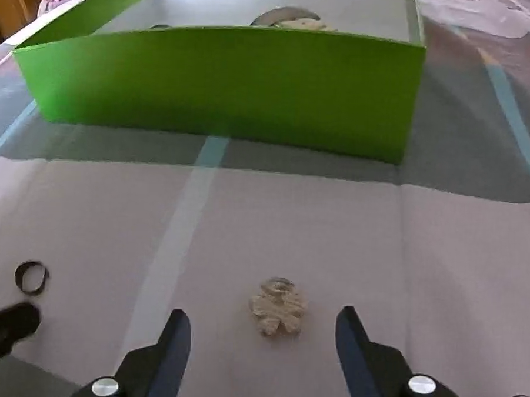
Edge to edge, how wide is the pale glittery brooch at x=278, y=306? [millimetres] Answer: roughly 23 millimetres
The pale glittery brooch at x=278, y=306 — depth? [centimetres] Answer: roughly 14.5 centimetres
